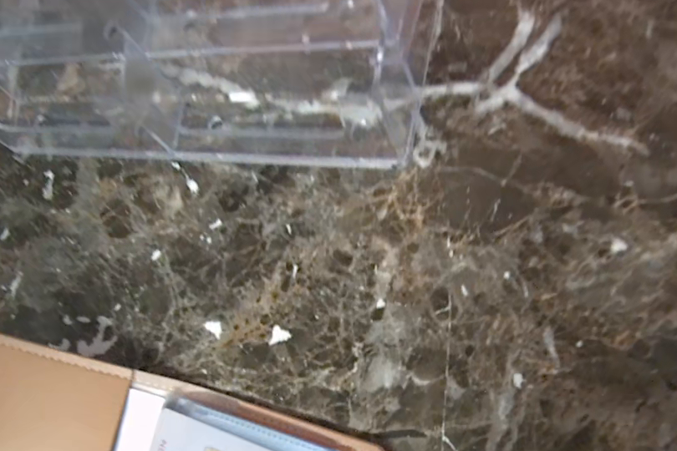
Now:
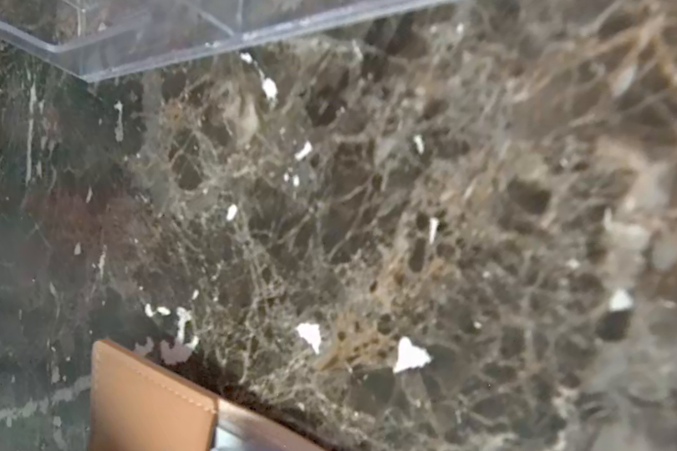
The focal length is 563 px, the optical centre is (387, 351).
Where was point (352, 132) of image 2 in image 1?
[249, 218]
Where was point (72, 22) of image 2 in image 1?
[0, 106]
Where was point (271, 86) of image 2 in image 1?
[193, 185]
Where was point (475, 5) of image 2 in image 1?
[320, 170]
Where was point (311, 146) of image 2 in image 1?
[221, 222]
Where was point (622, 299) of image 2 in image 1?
[381, 302]
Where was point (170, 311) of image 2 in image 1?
[91, 319]
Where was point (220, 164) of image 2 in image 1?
[148, 224]
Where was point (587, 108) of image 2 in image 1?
[368, 223]
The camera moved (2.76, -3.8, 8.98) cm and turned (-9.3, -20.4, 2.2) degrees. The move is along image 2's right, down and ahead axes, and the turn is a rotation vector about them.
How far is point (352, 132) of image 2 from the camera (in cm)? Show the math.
In image 1: (249, 218)
Lens distortion: small, but non-square pixels can throw off triangulation
Depth ≈ 11.2 cm
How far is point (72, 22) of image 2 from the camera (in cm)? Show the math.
In image 1: (0, 106)
Lens distortion: small, but non-square pixels can throw off triangulation
Depth ≈ 20.6 cm
